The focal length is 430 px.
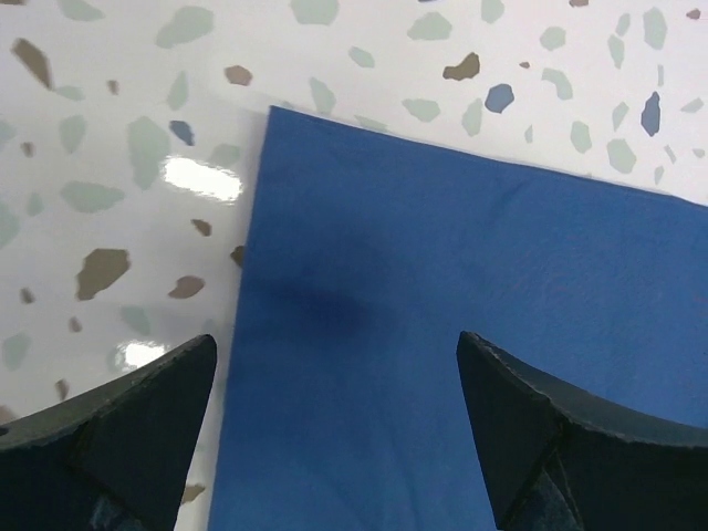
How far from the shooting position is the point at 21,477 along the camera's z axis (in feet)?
0.203

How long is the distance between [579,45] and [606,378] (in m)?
0.167

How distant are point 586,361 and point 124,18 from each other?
255 mm

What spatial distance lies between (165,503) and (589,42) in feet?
0.832

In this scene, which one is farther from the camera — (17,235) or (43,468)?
(17,235)

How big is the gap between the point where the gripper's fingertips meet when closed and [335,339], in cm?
4.1

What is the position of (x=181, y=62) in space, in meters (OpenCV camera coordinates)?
(-0.070, -0.080, 0.166)

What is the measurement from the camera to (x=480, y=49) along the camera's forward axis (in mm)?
194

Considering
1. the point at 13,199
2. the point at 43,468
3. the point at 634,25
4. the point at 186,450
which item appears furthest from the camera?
the point at 634,25

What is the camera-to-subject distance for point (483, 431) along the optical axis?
0.122 meters

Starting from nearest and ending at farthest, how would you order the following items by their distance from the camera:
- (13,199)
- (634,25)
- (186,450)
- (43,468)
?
(43,468), (186,450), (13,199), (634,25)

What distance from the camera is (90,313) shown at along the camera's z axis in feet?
0.550

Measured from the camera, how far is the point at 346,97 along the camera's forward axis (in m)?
0.182

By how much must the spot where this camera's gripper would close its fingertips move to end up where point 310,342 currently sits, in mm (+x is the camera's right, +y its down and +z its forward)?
(-14, 7, 39)

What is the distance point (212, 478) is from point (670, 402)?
0.239m

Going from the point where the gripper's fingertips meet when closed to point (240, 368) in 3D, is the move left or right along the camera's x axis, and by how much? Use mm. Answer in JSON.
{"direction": "left", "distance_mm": 43}

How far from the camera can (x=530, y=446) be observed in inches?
3.56

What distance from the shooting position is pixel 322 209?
0.183 meters

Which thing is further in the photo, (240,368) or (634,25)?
(634,25)

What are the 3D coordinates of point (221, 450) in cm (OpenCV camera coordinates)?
(-6.0, 7.8, 18.4)

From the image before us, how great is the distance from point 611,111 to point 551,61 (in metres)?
0.041

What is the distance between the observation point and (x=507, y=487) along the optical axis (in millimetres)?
104

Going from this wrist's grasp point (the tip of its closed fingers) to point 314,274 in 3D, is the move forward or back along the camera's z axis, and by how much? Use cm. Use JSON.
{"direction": "forward", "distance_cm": 3.6}

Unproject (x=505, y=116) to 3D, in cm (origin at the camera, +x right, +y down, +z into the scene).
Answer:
(6.7, -7.1, 20.0)

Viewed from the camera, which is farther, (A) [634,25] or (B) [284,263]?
(A) [634,25]

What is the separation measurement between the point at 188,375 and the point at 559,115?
19.8 centimetres

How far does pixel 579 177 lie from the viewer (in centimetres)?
20.9
